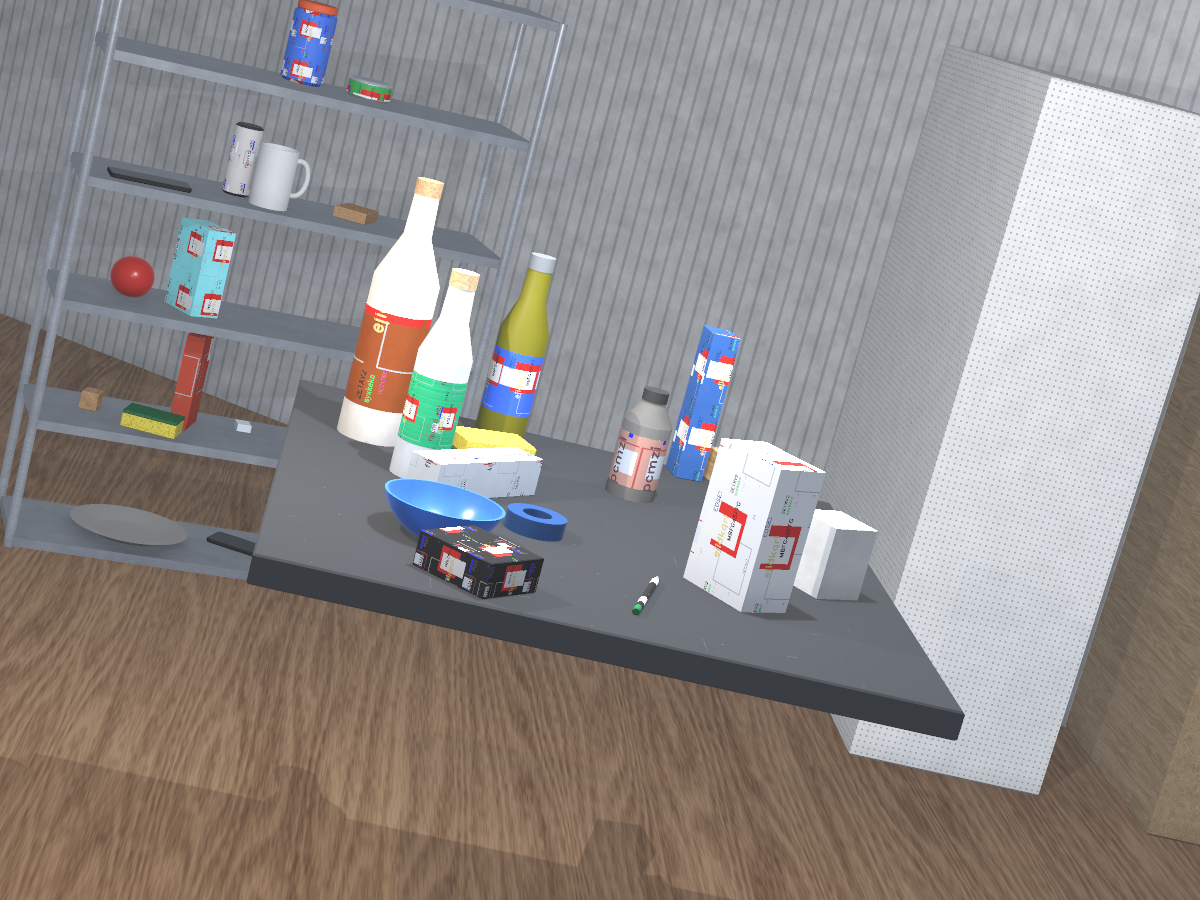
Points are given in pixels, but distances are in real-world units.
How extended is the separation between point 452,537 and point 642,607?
0.653ft

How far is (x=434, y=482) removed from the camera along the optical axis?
7.571ft

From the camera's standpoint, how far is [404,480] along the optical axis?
90.06 inches

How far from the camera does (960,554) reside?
4180 millimetres

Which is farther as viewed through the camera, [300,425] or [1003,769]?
[1003,769]

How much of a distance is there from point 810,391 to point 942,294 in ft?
2.226

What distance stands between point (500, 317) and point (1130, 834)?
6.331ft

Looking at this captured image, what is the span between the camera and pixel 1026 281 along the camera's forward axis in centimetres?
406.3

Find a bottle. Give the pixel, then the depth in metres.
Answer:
(518, 354), 2.674 metres

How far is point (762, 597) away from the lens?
228.4 centimetres

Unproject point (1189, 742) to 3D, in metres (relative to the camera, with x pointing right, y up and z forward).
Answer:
(1.098, -0.545, 4.214)

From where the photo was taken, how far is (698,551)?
232.8 centimetres

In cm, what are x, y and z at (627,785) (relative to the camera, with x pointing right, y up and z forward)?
(4.6, -56.5, 381.3)

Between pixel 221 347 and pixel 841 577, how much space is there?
349.6 centimetres

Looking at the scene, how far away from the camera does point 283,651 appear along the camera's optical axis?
4016 millimetres

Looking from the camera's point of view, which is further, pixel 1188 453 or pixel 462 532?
pixel 1188 453

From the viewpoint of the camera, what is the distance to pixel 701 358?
2769 millimetres

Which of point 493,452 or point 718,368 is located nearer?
point 493,452
